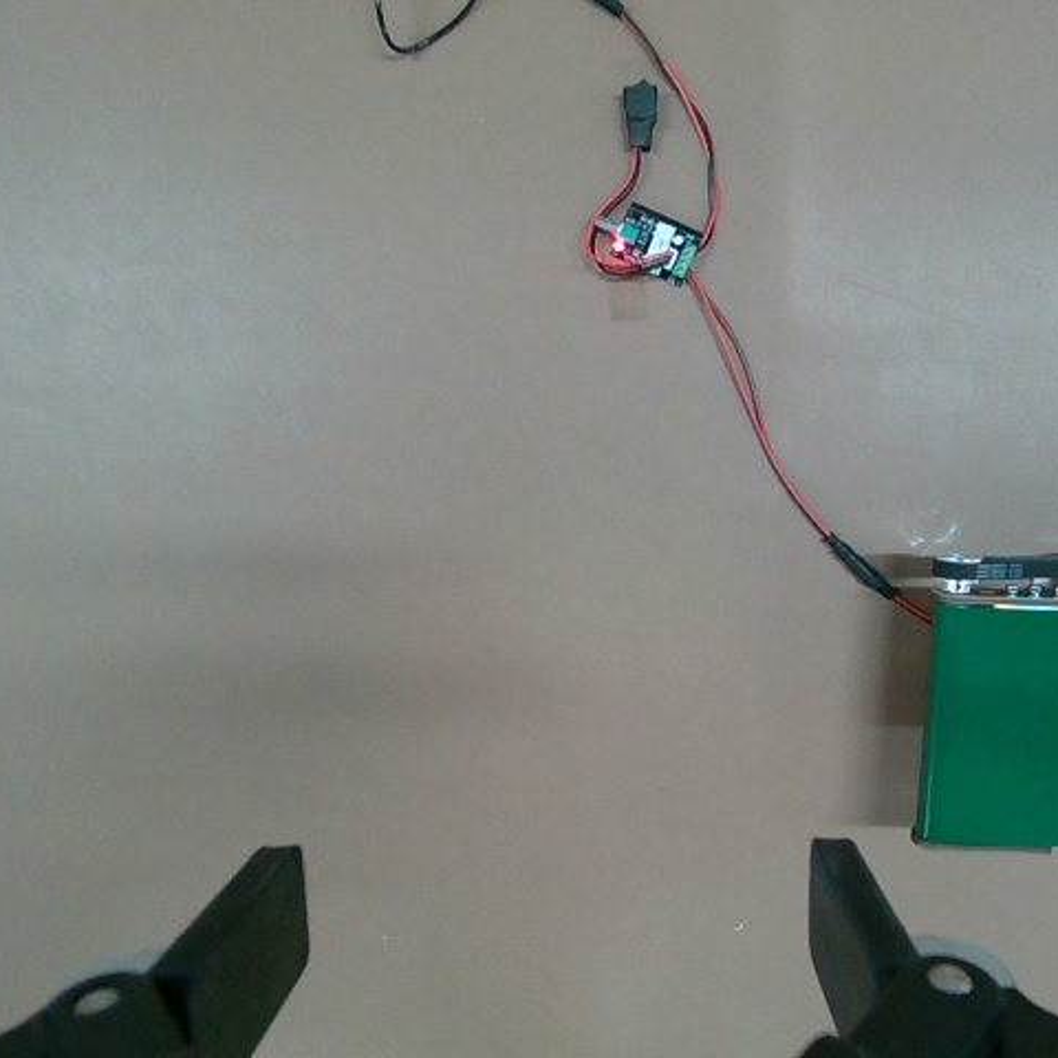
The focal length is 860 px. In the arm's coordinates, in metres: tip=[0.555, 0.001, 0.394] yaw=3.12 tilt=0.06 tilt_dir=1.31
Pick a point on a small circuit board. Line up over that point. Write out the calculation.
Small circuit board: at (651, 236)
Spot straight below the gripper: (610, 544)
Gap right in the image: about 0.030 m
Gap up in the image: about 0.192 m
Image right, in the arm's axes = (cos(yaw), sin(yaw)) = (cos(3.12), sin(3.12)) = (-1.000, 0.022)
Image up, in the arm's axes = (-sin(yaw), cos(yaw)) = (-0.022, -1.000)
Move = gap right * image right + gap up * image up = 0.030 * (-1.000, 0.022) + 0.192 * (-0.022, -1.000) = (-0.034, -0.191) m
Goal = tip + move = (0.555, 0.001) + (-0.034, -0.191) = (0.521, -0.190) m
Length of the move = sqrt((-0.034)^2 + (-0.191)^2) = 0.194 m
Already lined up (within 0.02 m)? 0.194 >= 0.02, so no
